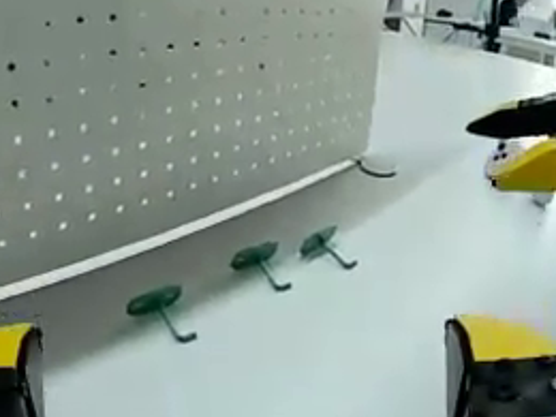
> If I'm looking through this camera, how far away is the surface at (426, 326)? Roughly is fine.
~34 cm
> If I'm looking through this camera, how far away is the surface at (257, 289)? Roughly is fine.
~37 cm
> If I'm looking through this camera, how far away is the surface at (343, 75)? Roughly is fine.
~52 cm
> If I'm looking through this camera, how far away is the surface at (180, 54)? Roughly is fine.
~34 cm
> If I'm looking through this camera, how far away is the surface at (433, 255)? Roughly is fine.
~43 cm
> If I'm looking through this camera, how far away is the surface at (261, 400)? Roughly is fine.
~27 cm
